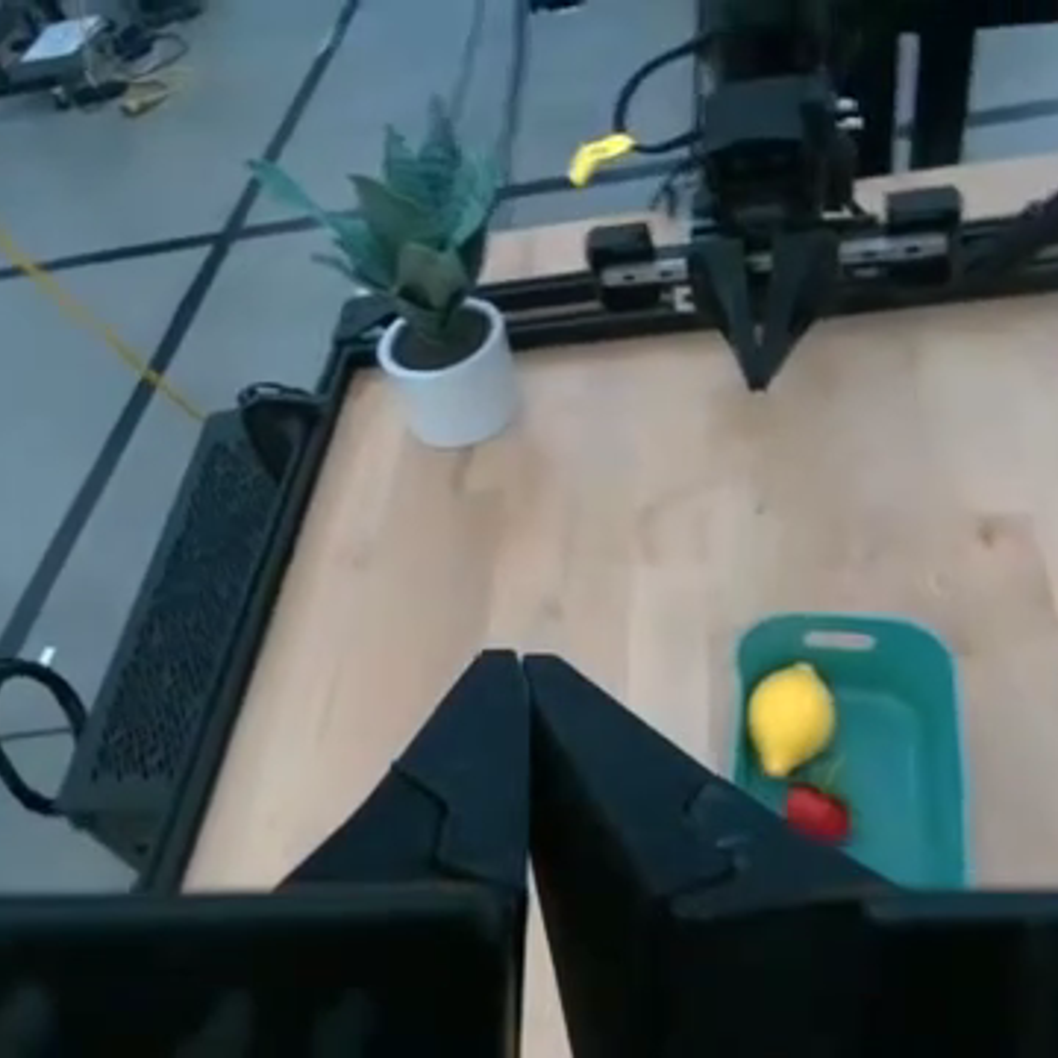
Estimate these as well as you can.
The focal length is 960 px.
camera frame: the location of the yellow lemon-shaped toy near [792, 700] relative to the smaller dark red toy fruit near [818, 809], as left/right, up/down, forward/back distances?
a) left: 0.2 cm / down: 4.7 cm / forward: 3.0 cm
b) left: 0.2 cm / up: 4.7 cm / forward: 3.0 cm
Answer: b) left: 0.2 cm / up: 4.7 cm / forward: 3.0 cm
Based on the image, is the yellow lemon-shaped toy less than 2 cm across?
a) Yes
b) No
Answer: b) No
